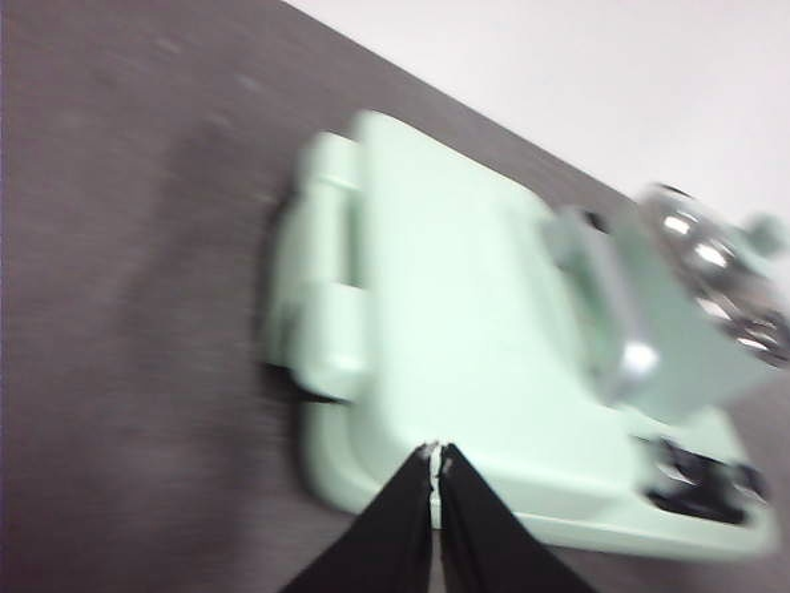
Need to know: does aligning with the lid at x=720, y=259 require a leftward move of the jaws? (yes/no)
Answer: no
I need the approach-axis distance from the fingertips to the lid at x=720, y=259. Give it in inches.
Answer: about 11.2 in
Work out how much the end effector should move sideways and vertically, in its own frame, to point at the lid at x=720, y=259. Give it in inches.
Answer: right 7.4 in, then down 1.3 in
